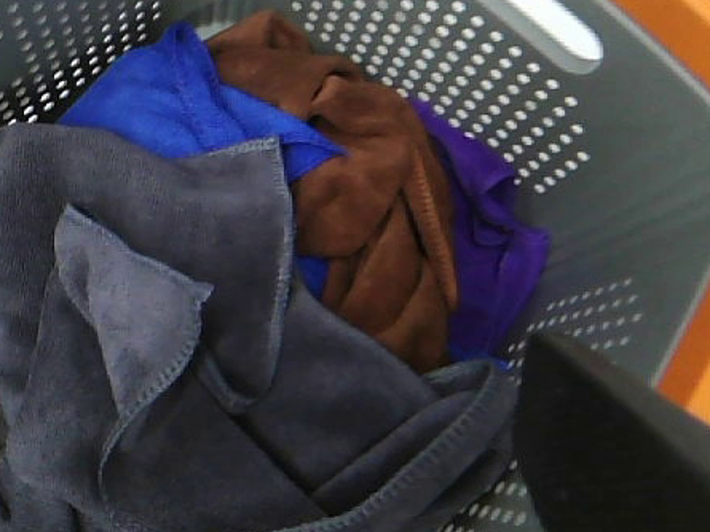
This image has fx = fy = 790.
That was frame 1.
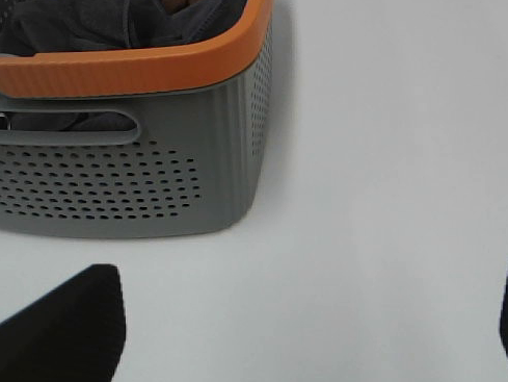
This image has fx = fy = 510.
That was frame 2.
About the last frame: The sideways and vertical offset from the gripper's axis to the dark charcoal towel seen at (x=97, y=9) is 17.8 centimetres to the left and 3.9 centimetres up.
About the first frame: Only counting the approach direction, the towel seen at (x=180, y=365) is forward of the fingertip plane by 11.7 centimetres.
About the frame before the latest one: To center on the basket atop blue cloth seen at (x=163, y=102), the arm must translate left.
